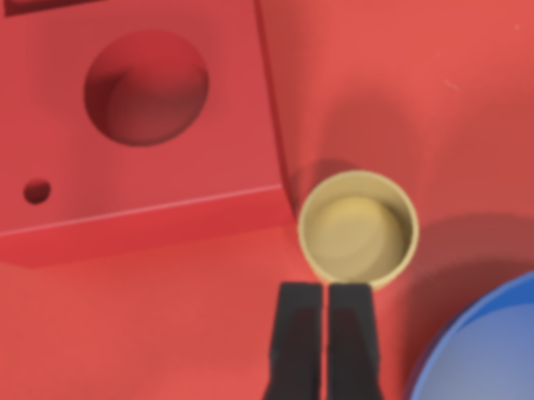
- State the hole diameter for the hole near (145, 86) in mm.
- 47 millimeters.
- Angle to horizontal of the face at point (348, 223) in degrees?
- 0 degrees.
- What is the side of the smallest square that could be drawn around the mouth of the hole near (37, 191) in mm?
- 10 millimeters.
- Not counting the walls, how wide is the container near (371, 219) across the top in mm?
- 42 millimeters.
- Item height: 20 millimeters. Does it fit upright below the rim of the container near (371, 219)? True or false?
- True.
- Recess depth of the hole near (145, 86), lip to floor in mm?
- 22 millimeters.
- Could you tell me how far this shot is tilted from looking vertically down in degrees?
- 15 degrees.
